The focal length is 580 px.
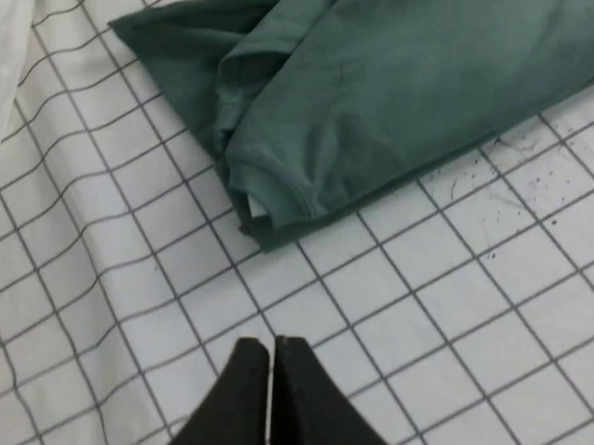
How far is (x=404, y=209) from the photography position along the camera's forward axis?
0.41 metres

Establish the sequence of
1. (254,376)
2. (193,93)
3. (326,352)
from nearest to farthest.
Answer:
(254,376) < (326,352) < (193,93)

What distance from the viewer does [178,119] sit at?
1.493 ft

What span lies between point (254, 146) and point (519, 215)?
182mm

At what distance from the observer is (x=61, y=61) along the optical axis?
480 millimetres

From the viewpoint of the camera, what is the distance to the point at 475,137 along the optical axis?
39.4 centimetres

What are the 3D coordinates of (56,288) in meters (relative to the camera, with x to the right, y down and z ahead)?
(-0.179, 0.049, 0.425)

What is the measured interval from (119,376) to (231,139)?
179mm

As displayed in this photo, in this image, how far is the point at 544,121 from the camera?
1.373 ft

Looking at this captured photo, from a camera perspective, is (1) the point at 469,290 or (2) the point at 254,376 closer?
(2) the point at 254,376

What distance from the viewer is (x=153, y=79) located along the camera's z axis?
1.534ft

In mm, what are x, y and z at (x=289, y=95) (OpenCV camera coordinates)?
(-6, -88, 404)

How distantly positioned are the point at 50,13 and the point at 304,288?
1.077 feet

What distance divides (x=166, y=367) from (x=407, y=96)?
0.24 meters

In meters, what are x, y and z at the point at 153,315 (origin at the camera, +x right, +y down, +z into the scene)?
(-0.101, 0.066, 0.405)

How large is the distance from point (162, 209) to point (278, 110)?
0.379ft

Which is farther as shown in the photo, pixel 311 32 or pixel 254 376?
pixel 311 32

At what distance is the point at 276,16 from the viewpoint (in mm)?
427

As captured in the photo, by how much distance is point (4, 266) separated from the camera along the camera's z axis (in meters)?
0.44

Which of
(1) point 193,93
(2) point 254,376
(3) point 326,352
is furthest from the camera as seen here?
(1) point 193,93

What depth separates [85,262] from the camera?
0.42 m

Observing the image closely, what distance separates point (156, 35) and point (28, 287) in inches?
8.57

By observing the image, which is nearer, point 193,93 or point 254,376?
point 254,376
